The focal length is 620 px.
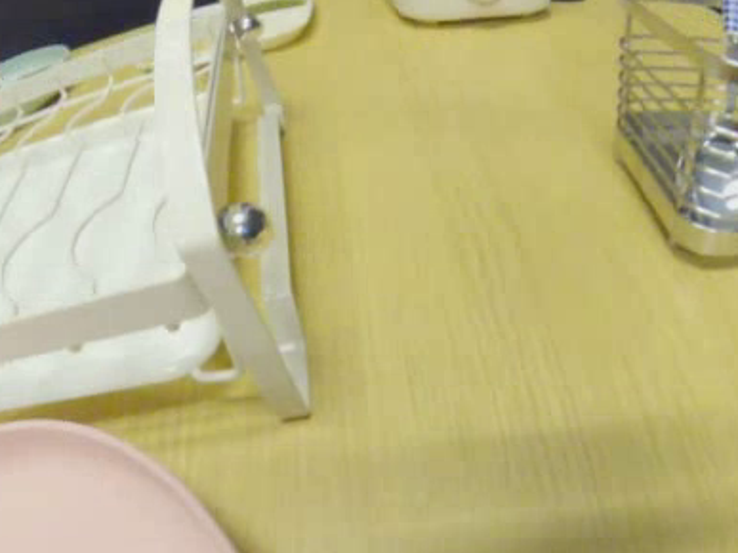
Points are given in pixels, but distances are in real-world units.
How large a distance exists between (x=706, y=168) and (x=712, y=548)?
17.2cm

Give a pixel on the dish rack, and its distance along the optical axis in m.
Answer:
[12, 237], 0.317 m

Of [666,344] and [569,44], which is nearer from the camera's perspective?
[666,344]

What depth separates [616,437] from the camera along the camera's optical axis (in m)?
0.185

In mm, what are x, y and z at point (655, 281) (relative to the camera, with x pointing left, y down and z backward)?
(-119, -3, -238)

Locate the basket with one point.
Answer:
(735, 140)

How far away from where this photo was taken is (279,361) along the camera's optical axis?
0.600 feet

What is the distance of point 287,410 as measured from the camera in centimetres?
19.9

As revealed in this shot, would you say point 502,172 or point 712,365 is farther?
point 502,172

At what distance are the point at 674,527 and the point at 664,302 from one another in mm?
105

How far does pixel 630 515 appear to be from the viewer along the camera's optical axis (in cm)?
16.3

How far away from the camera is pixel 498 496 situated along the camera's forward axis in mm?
174

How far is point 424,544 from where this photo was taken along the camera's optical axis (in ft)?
0.537

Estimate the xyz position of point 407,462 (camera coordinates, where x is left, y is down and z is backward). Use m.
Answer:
(-0.013, 0.067, -0.187)

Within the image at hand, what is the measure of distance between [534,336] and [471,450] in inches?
2.33

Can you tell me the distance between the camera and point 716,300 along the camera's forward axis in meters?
0.225

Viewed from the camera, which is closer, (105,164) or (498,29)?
(105,164)

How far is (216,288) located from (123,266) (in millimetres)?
141

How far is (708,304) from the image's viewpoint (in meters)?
0.224
